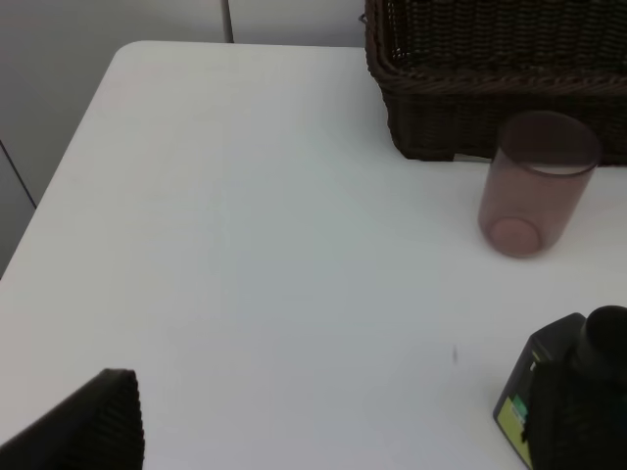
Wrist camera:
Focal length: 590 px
Find the true width of the cup.
6.3 cm
Okay, and how long is the cup?
11.0 cm
Find the distance between the dark basket at (499,77) and the cup at (534,186).
10.3 cm
the depth at the cup?
39.4 cm
Find the distance between the pump bottle and the camera.
29.9 cm
Distance of the dark basket from the lens?
45.0 cm
